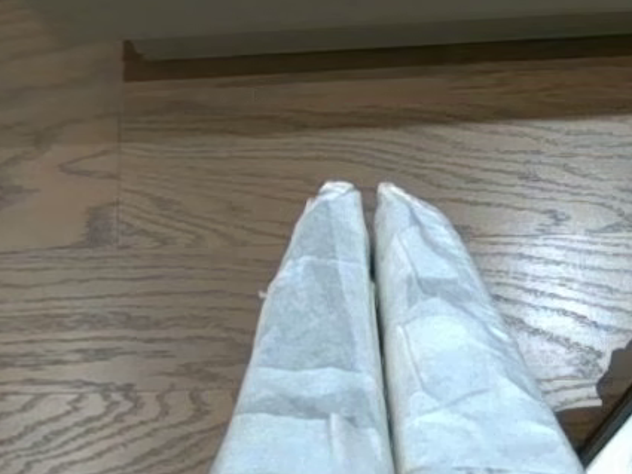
I want to know how far the surface at (x=324, y=0) is from the camera. Use centimetres. Tell me briefly.
Answer:
The depth of the surface at (x=324, y=0) is 78.4 cm.
Would you say the surface at (x=515, y=112) sits under 38 cm away from the camera?
Answer:
no
distance the surface at (x=324, y=0) and the surface at (x=170, y=425)
Use centimetres. Answer in a sentence.
Answer:
The real-world distance between the surface at (x=324, y=0) and the surface at (x=170, y=425) is approximately 38.6 cm.
How far is the surface at (x=463, y=177) from the surface at (x=543, y=97)? Use centimetres. Answer in a sentence.
Answer:
The segment joining the surface at (x=463, y=177) and the surface at (x=543, y=97) has a length of 10.7 cm.
